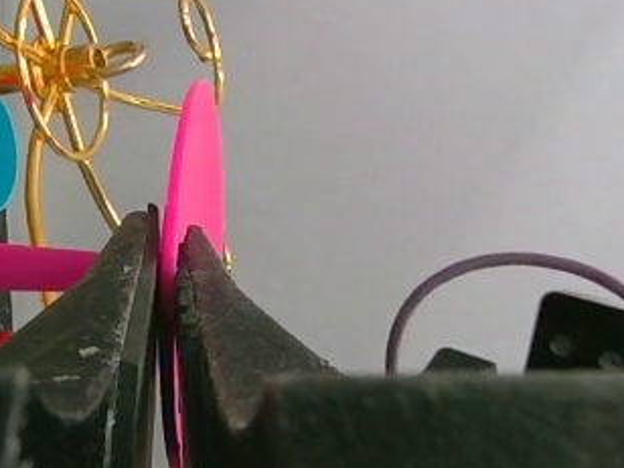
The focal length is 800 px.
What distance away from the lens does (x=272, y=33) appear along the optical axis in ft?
2.59

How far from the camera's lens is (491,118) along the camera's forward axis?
745mm

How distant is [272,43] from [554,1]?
261 millimetres

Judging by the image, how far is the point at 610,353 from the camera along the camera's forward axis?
327 mm

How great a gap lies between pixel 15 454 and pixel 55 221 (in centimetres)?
82.9

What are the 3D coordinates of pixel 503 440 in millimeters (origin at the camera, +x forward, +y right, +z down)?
(35, 8, 8)

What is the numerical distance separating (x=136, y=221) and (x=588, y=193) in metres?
0.64

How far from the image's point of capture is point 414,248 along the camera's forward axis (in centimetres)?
75.3

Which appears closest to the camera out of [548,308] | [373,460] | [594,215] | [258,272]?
[373,460]

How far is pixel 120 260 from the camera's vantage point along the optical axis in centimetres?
12.1

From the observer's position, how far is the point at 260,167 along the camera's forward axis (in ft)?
2.58

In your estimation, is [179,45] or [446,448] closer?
[446,448]

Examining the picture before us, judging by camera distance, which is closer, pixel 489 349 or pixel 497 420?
pixel 497 420

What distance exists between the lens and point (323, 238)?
2.523 ft

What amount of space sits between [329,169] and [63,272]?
0.63m

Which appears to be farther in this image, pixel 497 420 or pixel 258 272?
pixel 258 272

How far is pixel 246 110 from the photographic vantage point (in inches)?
31.09

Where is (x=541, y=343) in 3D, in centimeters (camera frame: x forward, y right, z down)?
(34.0, 8.9, 4.2)

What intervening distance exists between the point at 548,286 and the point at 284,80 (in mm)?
303

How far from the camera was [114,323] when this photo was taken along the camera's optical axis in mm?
95

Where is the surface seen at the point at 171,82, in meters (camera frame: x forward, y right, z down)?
(0.808, -0.146, -0.158)

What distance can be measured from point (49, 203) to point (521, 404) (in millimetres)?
843

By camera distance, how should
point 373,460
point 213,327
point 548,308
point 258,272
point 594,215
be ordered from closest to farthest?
point 373,460 → point 213,327 → point 548,308 → point 594,215 → point 258,272
